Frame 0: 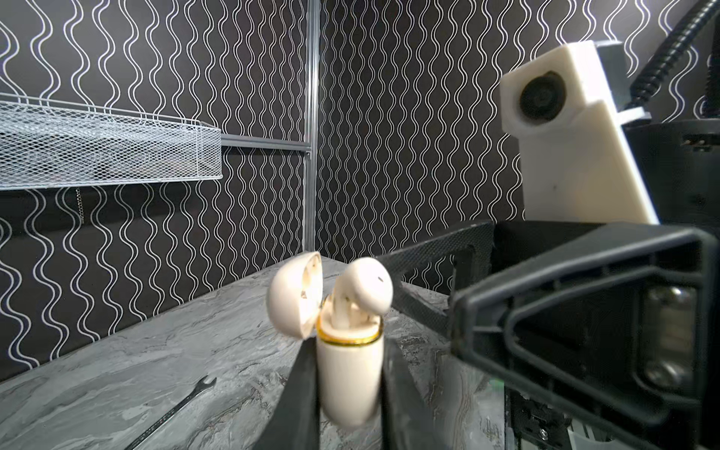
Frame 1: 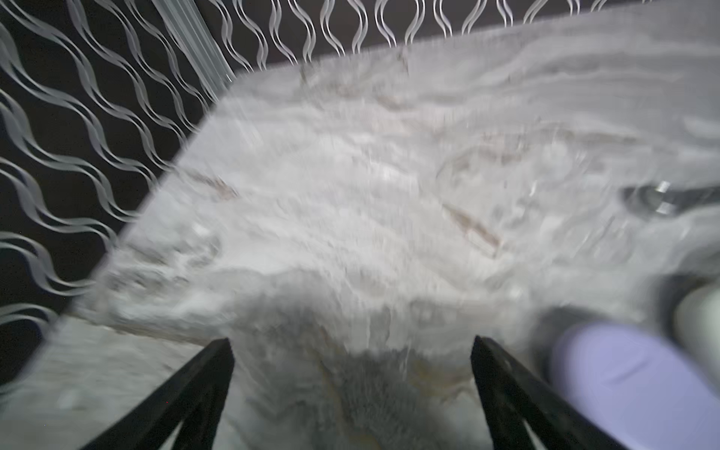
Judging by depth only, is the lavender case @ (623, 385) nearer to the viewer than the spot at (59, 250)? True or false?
True
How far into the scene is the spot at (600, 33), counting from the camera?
27.4 cm
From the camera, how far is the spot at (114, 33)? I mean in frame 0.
50.0 cm
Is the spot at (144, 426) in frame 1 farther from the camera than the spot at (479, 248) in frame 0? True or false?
False
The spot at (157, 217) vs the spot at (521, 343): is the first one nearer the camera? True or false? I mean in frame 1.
False
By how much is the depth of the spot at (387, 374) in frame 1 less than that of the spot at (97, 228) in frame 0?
38.8 cm
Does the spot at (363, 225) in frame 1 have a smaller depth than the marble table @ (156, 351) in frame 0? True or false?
True
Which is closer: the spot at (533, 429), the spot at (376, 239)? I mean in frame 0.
The spot at (533, 429)
